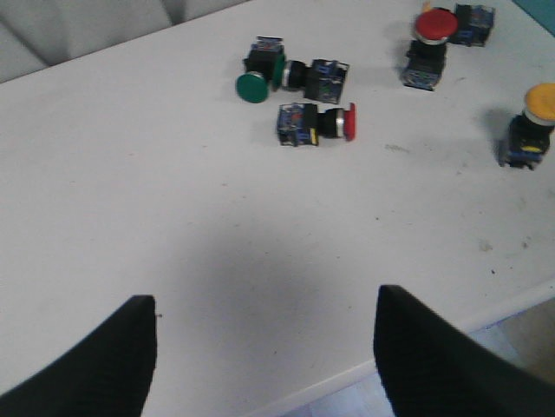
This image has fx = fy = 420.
> Point to any switch bodies.
299,126
> Which is farther from the spot the photo was taken from, the spot at 477,211 or the spot at 343,94?
The spot at 343,94.
> how far away is the spot at 322,28 from the spot at 453,281
Round it.
33 centimeters.
